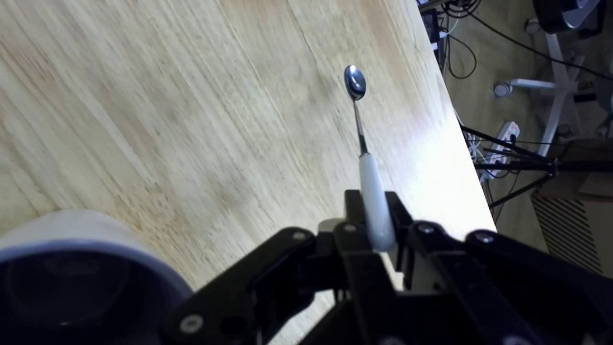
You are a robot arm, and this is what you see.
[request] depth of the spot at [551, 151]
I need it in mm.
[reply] 2075 mm
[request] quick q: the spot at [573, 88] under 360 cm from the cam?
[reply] Yes
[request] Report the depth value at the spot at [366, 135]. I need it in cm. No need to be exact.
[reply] 31 cm
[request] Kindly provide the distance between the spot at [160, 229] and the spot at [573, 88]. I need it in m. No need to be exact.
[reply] 2.42 m
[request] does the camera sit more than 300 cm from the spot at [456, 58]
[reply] No
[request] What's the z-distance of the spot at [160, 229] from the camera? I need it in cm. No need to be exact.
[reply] 23 cm
